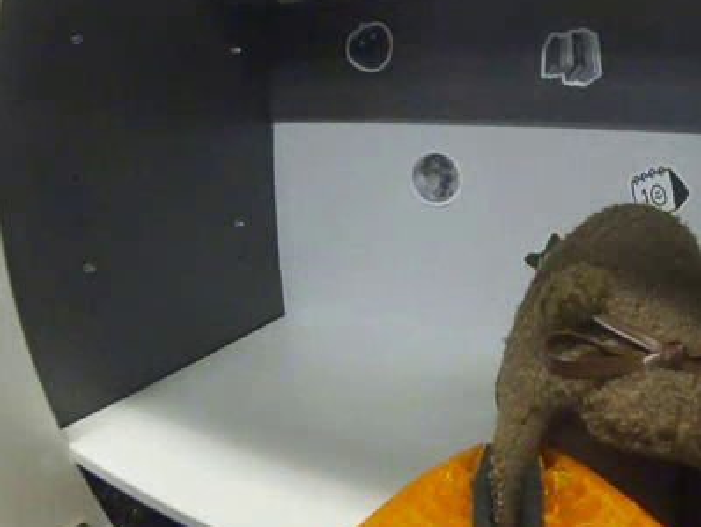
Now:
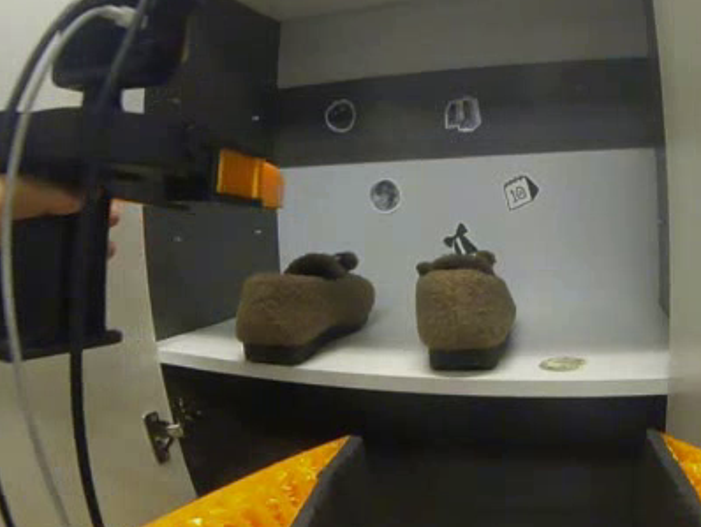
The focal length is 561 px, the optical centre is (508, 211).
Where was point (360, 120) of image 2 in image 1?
[401, 56]
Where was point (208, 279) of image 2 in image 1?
[153, 301]
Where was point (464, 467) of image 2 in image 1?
out of view
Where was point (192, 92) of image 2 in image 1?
[114, 21]
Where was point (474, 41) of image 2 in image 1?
out of view
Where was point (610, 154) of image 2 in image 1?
out of view
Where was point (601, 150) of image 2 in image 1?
out of view
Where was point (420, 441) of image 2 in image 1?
out of view
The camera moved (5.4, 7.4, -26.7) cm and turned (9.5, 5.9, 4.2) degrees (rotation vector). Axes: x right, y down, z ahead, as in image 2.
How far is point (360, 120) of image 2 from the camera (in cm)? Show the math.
Same point in image 1: (401, 56)
Lens distortion: too large to triangulate
Estimated depth ≈ 70.9 cm
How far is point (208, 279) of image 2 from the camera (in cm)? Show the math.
Same point in image 1: (153, 301)
Lens distortion: too large to triangulate
Estimated depth ≈ 56.3 cm
